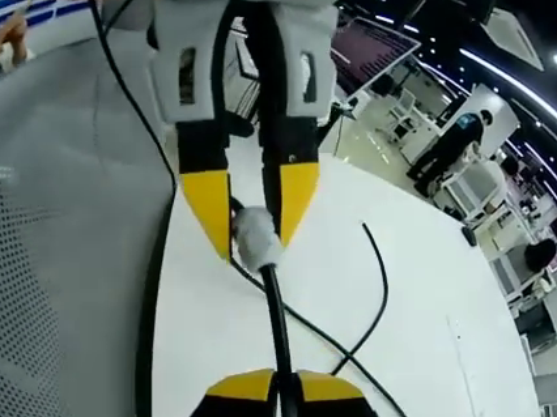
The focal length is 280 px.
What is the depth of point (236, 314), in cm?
31.3
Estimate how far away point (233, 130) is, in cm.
53.9
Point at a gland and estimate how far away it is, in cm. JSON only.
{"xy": [253, 238], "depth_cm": 12.1}
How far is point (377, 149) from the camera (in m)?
3.826
